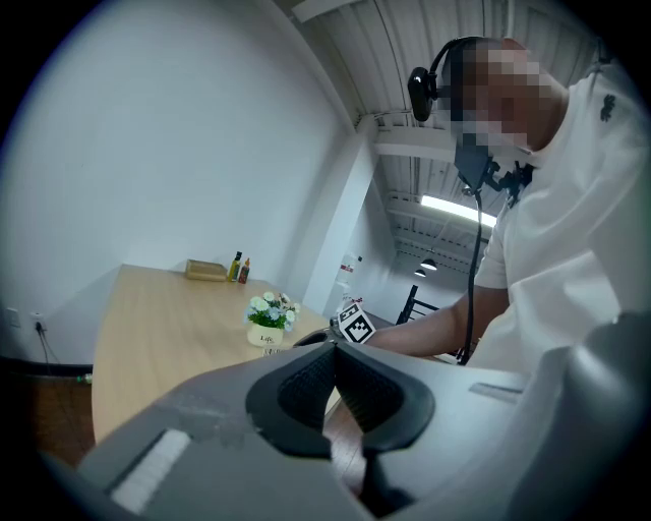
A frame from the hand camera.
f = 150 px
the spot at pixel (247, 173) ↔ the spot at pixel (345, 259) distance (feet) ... 5
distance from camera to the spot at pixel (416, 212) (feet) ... 9
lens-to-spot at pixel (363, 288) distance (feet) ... 11
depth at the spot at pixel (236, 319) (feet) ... 2
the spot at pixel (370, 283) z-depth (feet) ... 12
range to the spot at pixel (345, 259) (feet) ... 7
